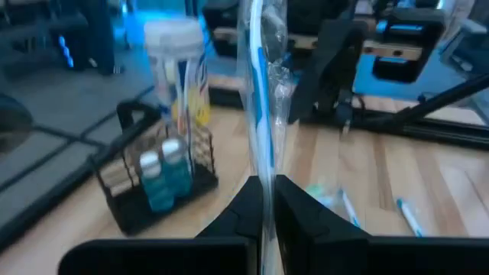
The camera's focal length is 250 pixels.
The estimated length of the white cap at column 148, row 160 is 3 centimeters.
